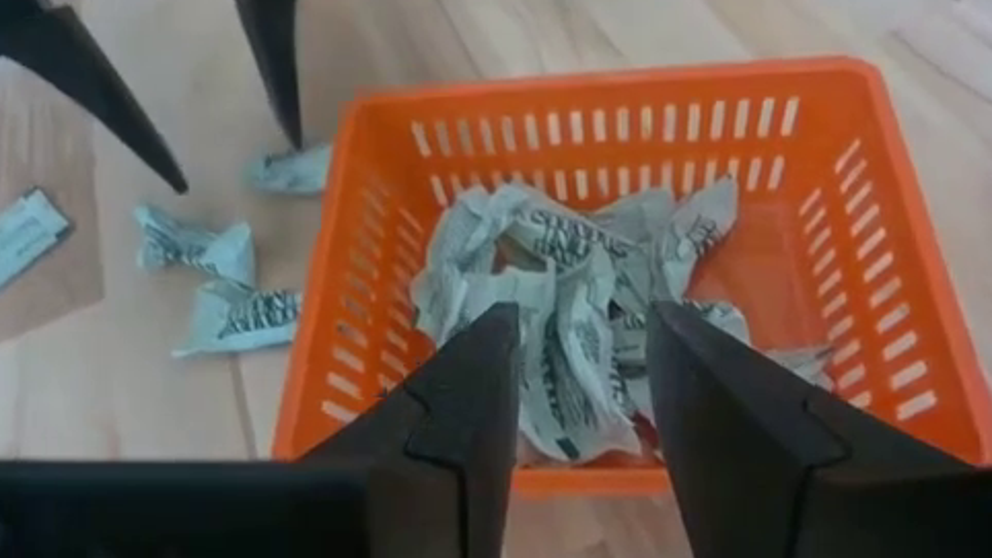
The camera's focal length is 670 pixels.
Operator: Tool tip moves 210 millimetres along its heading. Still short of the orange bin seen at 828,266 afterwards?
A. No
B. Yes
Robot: A. No
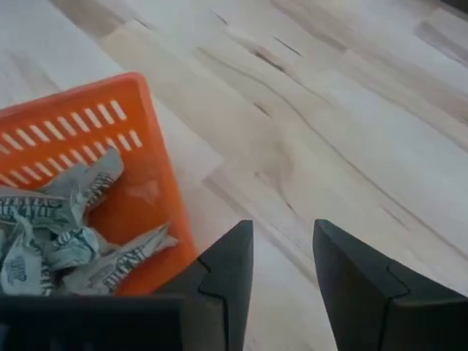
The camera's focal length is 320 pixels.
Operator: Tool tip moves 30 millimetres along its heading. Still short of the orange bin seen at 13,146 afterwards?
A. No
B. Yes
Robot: B. Yes
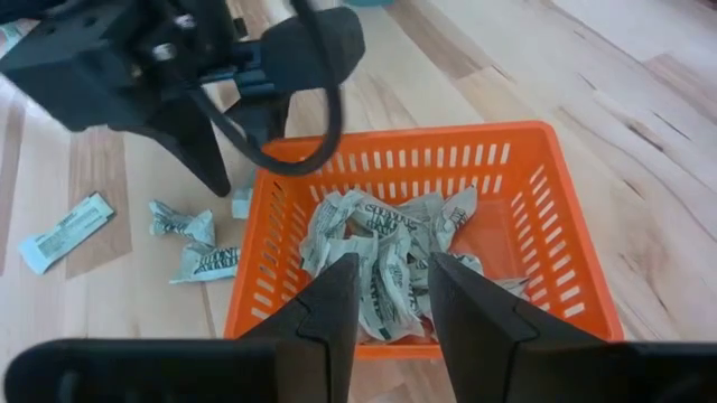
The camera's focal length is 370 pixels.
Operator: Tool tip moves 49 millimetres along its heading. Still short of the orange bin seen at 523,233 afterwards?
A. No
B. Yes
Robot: B. Yes
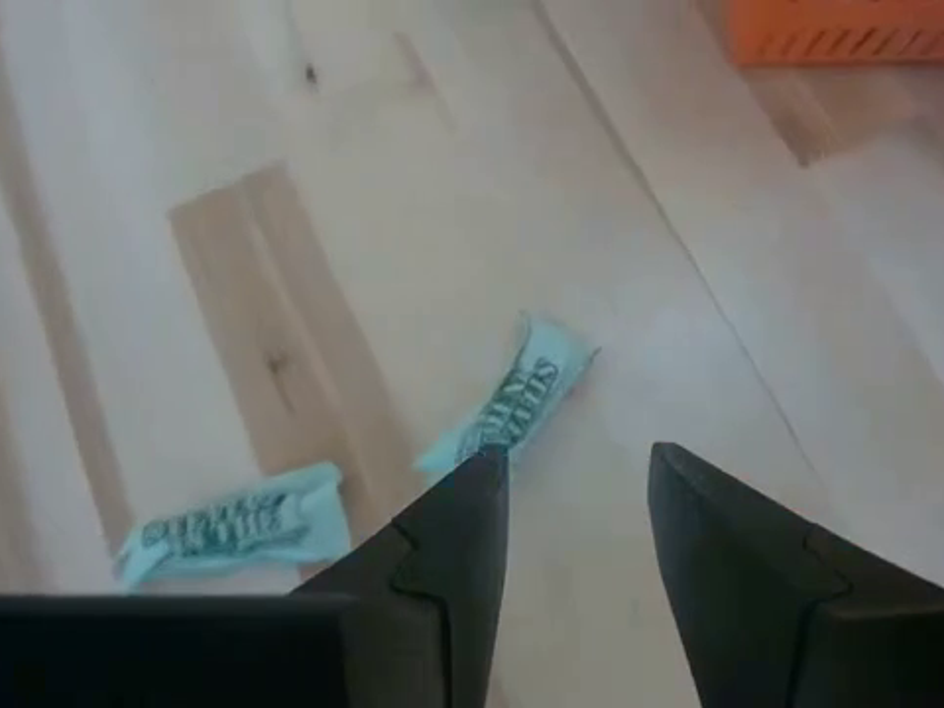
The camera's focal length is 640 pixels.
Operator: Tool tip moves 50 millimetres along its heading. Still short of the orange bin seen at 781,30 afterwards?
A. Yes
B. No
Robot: A. Yes
